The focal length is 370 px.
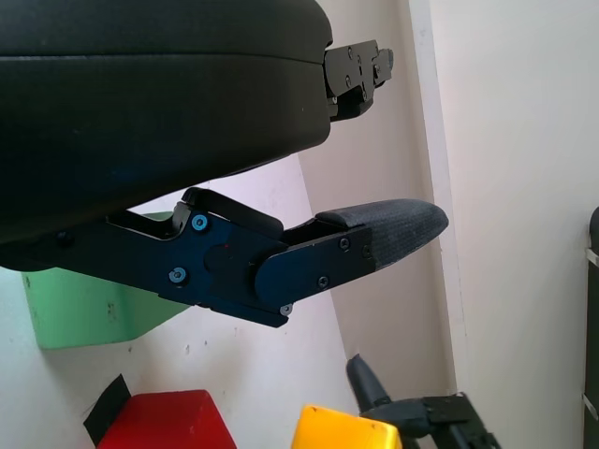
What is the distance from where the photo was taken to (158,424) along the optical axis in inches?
6.82

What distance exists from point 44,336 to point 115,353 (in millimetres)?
46

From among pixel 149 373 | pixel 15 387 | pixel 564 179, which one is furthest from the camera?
pixel 564 179

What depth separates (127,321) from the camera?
0.140 meters

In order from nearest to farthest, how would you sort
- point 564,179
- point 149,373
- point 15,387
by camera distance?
point 15,387
point 149,373
point 564,179

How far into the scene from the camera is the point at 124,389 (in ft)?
0.626

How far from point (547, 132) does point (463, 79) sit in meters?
0.106

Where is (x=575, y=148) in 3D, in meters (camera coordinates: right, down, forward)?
(0.293, -0.078, 0.384)

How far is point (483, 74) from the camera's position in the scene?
0.401 m

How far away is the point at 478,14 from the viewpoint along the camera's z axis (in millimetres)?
387

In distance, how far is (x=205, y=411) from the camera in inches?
7.16

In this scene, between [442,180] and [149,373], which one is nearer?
[149,373]

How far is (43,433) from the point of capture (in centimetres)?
15.0

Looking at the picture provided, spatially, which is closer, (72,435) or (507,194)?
(72,435)

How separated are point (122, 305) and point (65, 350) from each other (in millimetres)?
52

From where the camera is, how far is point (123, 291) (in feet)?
0.457

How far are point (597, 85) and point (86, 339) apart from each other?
482mm

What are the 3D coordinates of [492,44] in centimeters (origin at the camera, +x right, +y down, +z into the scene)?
(20.8, -19.0, 39.0)

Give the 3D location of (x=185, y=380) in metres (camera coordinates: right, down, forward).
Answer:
(-0.074, 0.105, 0.241)

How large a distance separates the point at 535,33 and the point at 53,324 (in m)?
0.476

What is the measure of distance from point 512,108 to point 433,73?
0.313ft

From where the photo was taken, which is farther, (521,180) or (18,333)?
(521,180)

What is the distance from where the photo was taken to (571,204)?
396 millimetres
